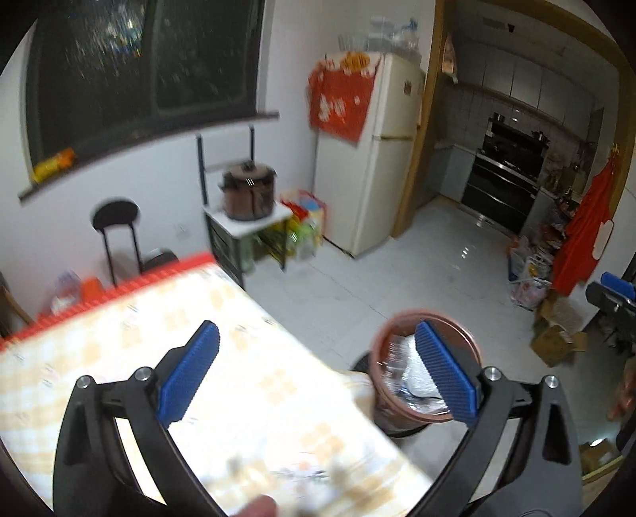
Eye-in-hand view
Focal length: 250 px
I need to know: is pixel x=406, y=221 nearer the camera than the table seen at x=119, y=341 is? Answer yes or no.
No
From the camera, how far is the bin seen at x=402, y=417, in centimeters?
34.1 centimeters
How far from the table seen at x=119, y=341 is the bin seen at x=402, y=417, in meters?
0.532 meters
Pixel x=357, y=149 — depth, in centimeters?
134.0 centimeters
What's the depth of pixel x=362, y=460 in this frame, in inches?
8.8 inches
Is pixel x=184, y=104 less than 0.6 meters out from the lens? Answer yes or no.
No
